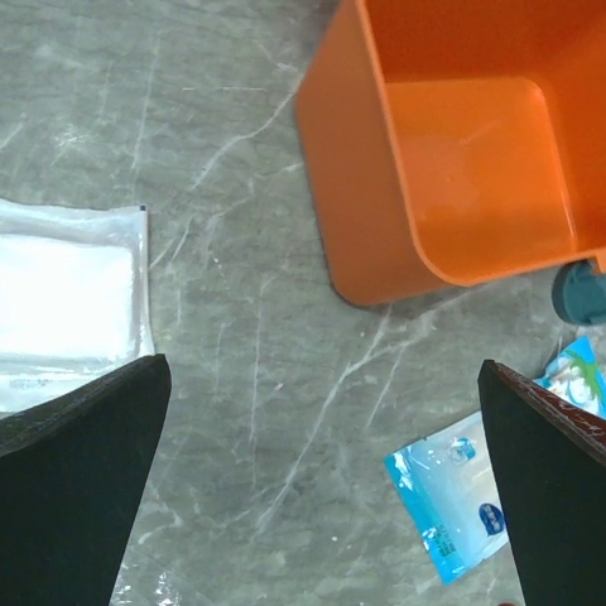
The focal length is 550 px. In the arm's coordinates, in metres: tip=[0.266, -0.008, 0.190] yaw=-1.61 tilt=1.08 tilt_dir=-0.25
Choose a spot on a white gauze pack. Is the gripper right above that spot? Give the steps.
White gauze pack: at (53, 261)
Going straight down, the gripper lands at: (223, 380)
Error right in the image ≈ -0.091 m
Error up in the image ≈ 0.057 m
Image right, in the arm's axes = (cos(yaw), sin(yaw)) = (cos(-1.61), sin(-1.61)) = (-0.039, -0.999)
Image up, in the arm's axes = (-sin(yaw), cos(yaw)) = (0.999, -0.039)
Move = error right * image right + error up * image up = -0.091 * (-0.039, -0.999) + 0.057 * (0.999, -0.039) = (0.060, 0.089) m
Goal = tip + move = (0.266, -0.008) + (0.060, 0.089) = (0.326, 0.081) m
Length of the move = sqrt(0.060^2 + 0.089^2) = 0.107 m
Lined up (within 0.02 m)? 0.107 >= 0.02, so no
